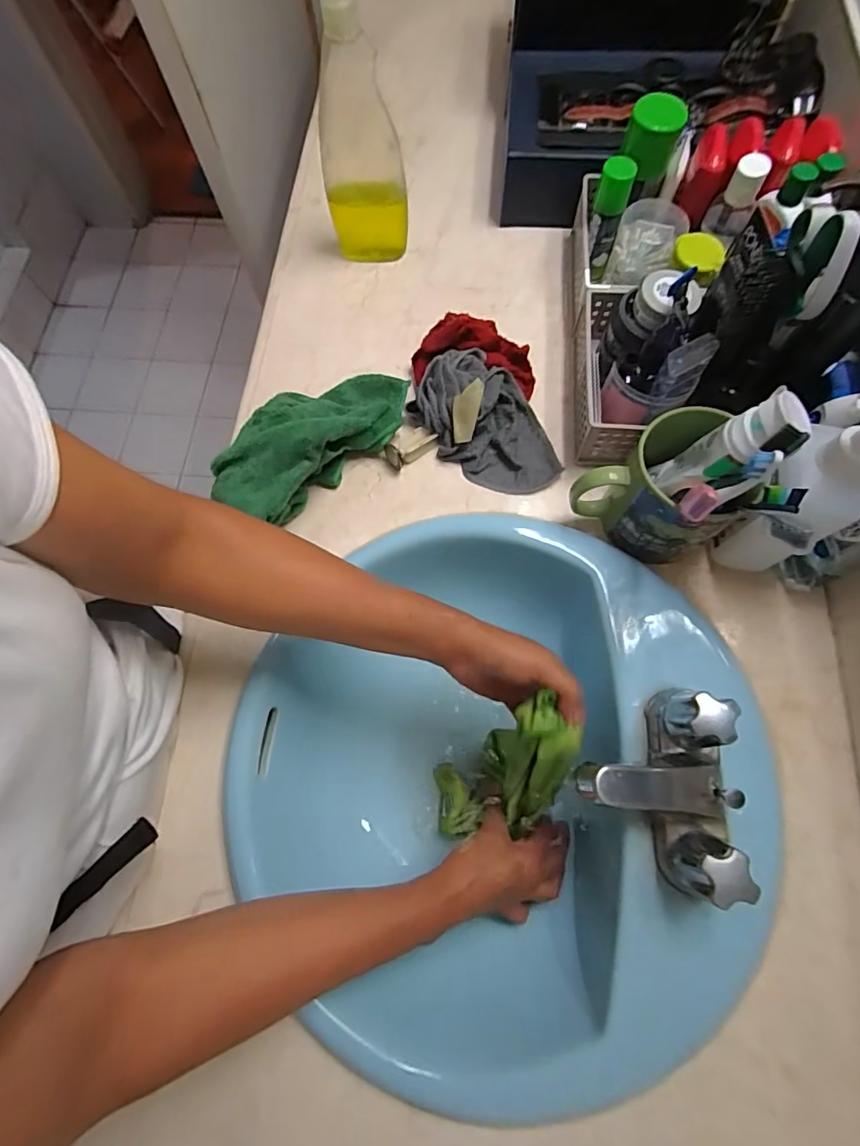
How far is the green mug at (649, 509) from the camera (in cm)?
44.6
